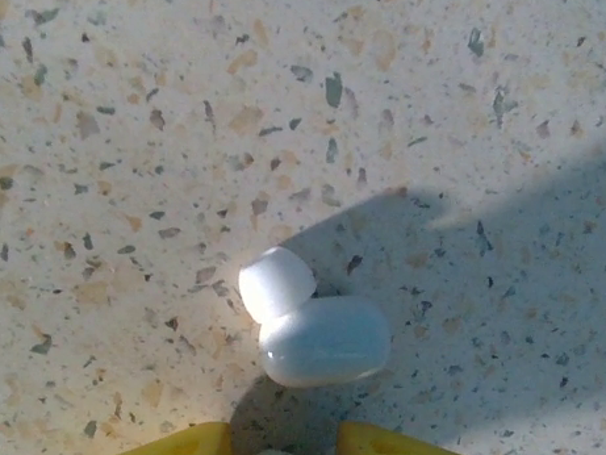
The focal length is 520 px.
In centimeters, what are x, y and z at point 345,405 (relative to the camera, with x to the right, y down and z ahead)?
(0.8, 3.4, 9.7)

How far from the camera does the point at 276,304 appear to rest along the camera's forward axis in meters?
0.080

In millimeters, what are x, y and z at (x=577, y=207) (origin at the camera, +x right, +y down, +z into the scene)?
(54, -4, 104)

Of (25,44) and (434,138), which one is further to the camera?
(434,138)

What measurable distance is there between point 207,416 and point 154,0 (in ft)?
0.221

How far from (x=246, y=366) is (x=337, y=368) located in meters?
0.018

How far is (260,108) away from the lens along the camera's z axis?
8.0 centimetres

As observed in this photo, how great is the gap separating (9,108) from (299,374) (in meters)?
0.057

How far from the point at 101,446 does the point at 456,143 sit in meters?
0.081

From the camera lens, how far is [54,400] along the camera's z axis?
8.0cm

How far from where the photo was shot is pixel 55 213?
7.4cm

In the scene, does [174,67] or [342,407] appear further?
[342,407]

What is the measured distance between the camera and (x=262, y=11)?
0.077 metres

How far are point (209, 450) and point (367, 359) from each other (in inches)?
1.13

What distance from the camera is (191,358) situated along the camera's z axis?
0.281 ft

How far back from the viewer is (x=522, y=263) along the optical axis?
0.103 meters

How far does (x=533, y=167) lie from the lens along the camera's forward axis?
99 mm

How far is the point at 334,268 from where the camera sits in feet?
0.296

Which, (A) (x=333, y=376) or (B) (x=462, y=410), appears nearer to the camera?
(A) (x=333, y=376)

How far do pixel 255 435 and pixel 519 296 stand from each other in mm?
59

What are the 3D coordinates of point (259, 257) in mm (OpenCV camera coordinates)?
(-7, 5, 84)
